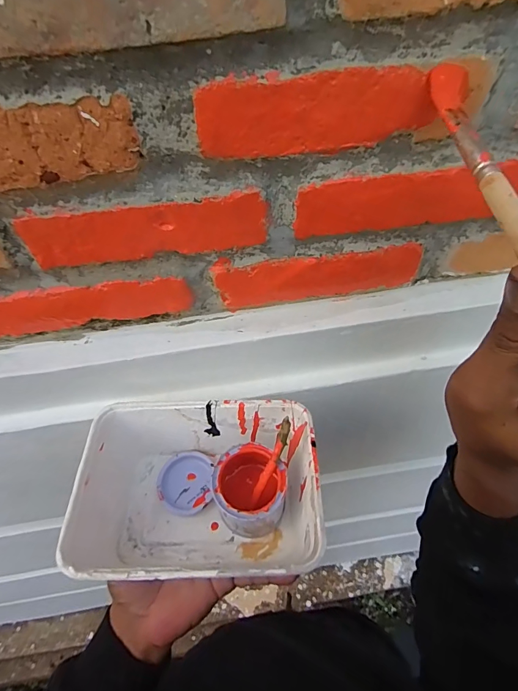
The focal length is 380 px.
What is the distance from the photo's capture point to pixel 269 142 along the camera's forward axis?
0.209 m

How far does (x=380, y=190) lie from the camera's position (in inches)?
9.44

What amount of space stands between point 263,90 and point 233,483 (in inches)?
11.38

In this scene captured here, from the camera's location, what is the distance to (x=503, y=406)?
178mm

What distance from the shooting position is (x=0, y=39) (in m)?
0.157

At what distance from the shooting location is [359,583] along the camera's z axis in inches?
52.06

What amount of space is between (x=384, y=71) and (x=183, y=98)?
104 millimetres

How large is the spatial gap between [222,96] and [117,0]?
2.26 inches

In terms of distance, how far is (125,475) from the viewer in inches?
12.95

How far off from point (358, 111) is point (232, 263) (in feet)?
0.412

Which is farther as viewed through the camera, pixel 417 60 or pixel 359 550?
pixel 359 550

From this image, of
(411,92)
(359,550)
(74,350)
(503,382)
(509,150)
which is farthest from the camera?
(359,550)

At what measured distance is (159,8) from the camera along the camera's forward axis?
15.6 cm

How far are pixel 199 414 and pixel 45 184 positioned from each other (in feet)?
0.651

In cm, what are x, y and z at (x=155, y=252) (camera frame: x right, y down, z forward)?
(-7.3, -6.6, 26.3)

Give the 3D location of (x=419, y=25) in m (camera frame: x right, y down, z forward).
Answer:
(0.078, -0.155, 0.176)

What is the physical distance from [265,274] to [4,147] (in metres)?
0.173

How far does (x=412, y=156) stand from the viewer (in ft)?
0.755

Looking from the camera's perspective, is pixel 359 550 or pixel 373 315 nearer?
pixel 373 315

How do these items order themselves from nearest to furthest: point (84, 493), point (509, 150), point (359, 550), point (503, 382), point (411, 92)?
1. point (503, 382)
2. point (411, 92)
3. point (509, 150)
4. point (84, 493)
5. point (359, 550)

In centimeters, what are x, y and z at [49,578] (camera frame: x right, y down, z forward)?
(-74.0, 81.8, 137.7)

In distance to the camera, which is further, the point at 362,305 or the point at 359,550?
the point at 359,550

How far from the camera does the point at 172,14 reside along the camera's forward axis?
158 mm
